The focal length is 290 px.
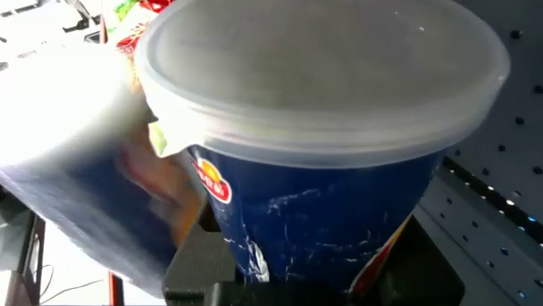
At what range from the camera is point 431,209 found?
0.910ft

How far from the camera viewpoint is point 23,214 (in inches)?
17.53

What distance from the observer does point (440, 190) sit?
26.1cm

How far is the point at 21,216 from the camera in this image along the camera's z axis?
0.443 metres

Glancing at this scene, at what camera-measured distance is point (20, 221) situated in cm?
43.8

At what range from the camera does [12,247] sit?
412 mm

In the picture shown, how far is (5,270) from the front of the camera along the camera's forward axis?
39.1 centimetres

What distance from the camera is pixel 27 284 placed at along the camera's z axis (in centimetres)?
39.6
